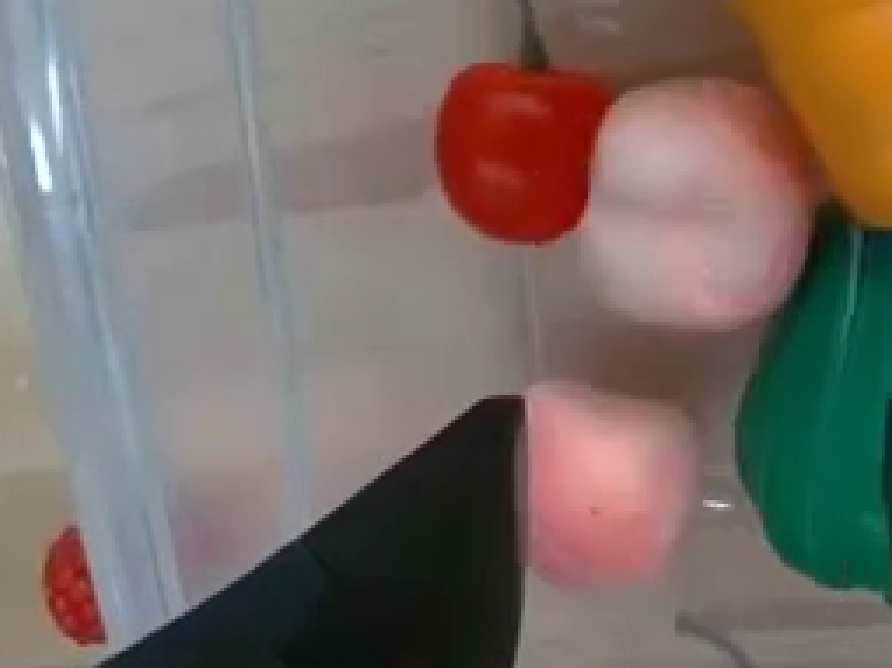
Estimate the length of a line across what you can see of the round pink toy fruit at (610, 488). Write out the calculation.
Real size ≈ 2.7 cm
Opposite edges: (610, 396), (610, 582)
Size in pixels = 582 - 396 = 186 px
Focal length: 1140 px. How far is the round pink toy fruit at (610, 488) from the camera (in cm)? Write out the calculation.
Distance from the camera = focal length · real size / size in pixels = 1140 · 2.7 / 186 = 16.5 cm
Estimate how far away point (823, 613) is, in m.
0.200
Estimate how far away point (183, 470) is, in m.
0.205
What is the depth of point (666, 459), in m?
0.161
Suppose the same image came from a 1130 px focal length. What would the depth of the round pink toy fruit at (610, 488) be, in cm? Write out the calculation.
Distance from the camera = focal length · real size / size in pixels = 1130 · 2.7 / 186 = 16.4 cm
